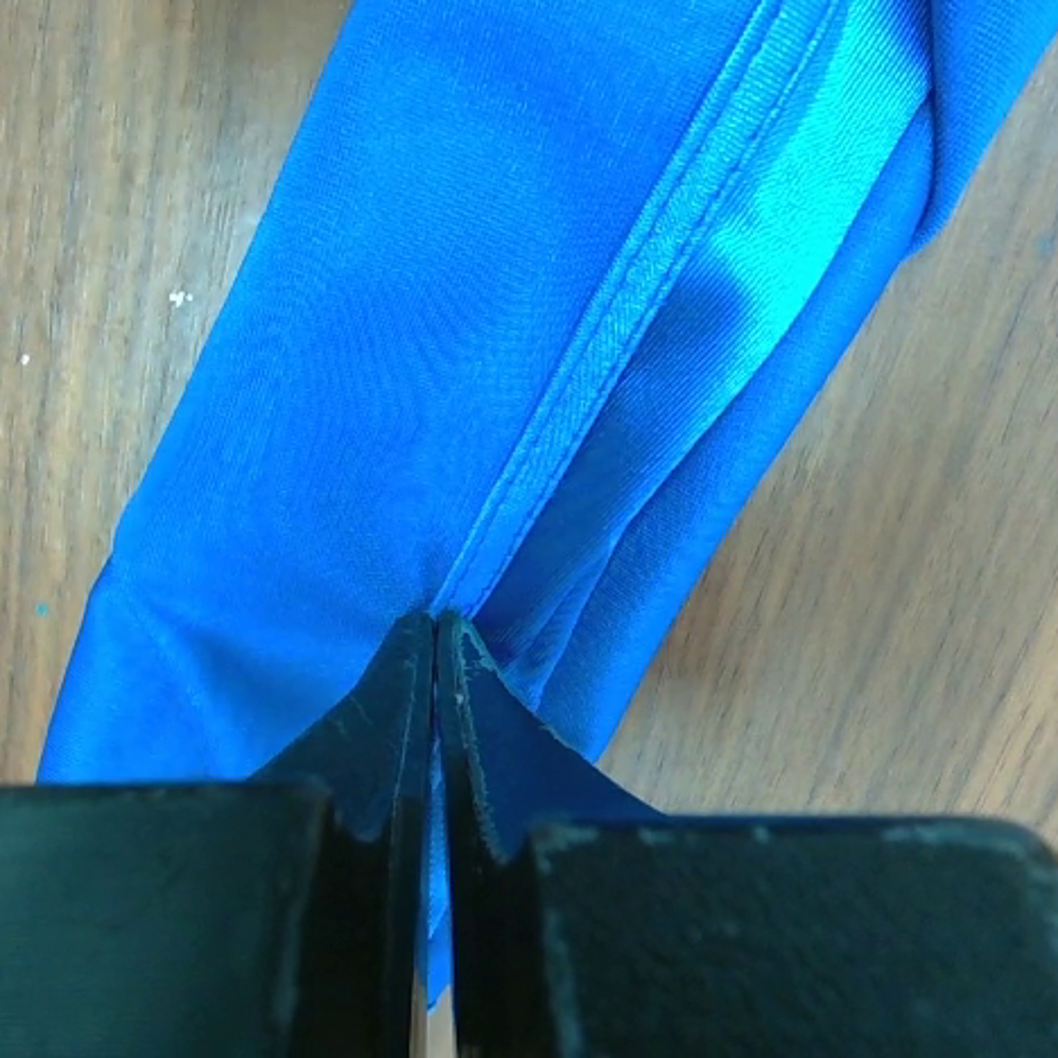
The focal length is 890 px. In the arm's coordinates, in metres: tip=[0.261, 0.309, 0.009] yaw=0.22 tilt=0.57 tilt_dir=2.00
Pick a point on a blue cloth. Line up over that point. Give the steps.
Blue cloth: pixel (591, 220)
Spot straight below the gripper: (441, 622)
Offset right in the image ≈ 0.022 m
Offset up in the image ≈ 0.066 m
Image right, in the arm's axes = (cos(yaw), sin(yaw)) = (cos(0.22), sin(0.22)) = (0.976, 0.218)
Image up, in the arm's axes = (-sin(yaw), cos(yaw)) = (-0.218, 0.976)
Move = offset right × image right + offset up × image up = 0.022 × (0.976, 0.218) + 0.066 × (-0.218, 0.976) = (0.007, 0.069) m
Goal = tip + move = (0.261, 0.309) + (0.007, 0.069) = (0.268, 0.378) m
Length of the move = √(0.007² + 0.069²) = 0.069 m
Lined up already (within 0.02 m)? 0.069 ≥ 0.02, so no
